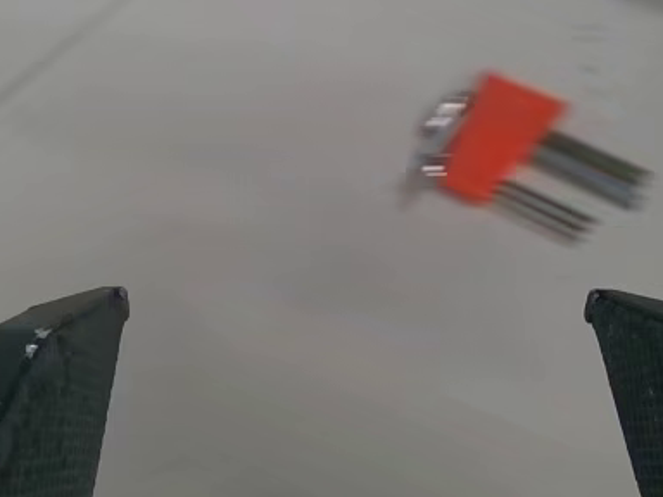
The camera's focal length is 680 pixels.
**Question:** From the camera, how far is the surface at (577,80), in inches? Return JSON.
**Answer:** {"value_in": 9.7}

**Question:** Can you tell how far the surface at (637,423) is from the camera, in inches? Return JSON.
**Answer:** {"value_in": 3.5}

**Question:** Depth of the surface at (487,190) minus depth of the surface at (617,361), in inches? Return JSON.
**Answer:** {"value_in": 4.5}

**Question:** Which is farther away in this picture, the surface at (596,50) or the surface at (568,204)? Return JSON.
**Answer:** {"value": "surface at (596,50)"}

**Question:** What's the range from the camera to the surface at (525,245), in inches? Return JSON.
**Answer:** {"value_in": 8.0}

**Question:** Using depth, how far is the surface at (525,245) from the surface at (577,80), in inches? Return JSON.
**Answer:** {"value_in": 3.1}

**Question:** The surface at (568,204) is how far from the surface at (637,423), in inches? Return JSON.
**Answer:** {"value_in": 5.2}

